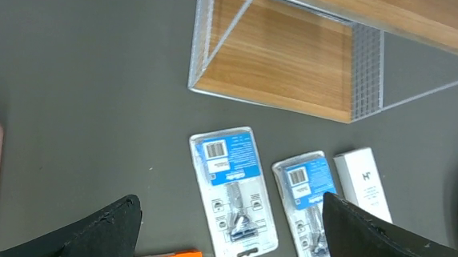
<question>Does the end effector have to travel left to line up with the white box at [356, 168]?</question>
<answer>No</answer>
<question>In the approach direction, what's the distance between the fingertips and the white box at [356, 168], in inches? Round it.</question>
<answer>10 inches or so.</answer>
